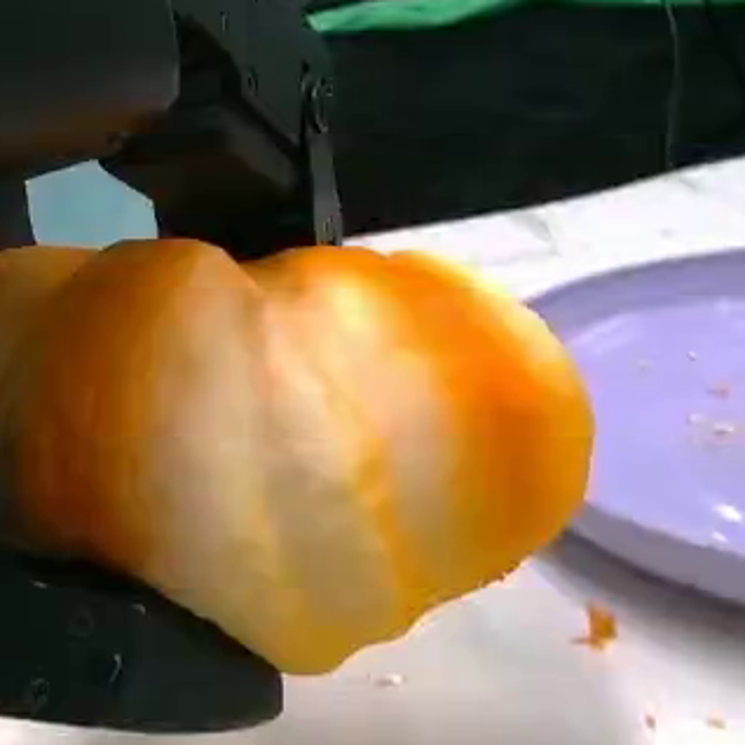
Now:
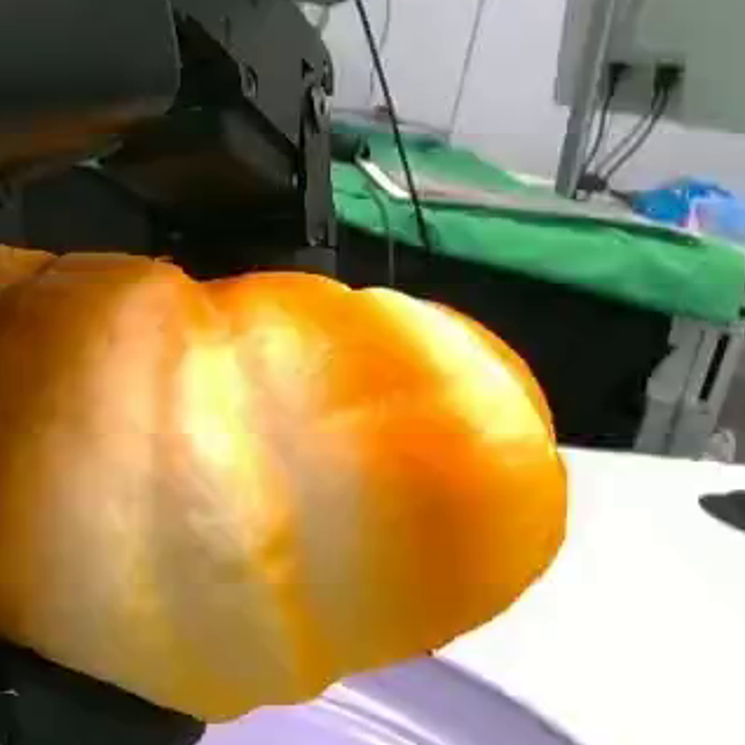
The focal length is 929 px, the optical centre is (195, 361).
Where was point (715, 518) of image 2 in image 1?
out of view
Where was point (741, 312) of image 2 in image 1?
out of view
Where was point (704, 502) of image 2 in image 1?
out of view
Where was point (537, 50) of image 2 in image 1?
out of view
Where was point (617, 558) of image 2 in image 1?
out of view
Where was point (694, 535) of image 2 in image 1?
out of view
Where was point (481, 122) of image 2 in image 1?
out of view
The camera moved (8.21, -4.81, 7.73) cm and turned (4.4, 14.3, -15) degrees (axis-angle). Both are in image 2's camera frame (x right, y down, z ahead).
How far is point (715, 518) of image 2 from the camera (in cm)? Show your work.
Match in image 1: out of view, so can't triangulate
Depth ≈ 48.7 cm
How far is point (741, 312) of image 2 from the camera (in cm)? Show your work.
Match in image 1: out of view, so can't triangulate
Depth ≈ 86.0 cm
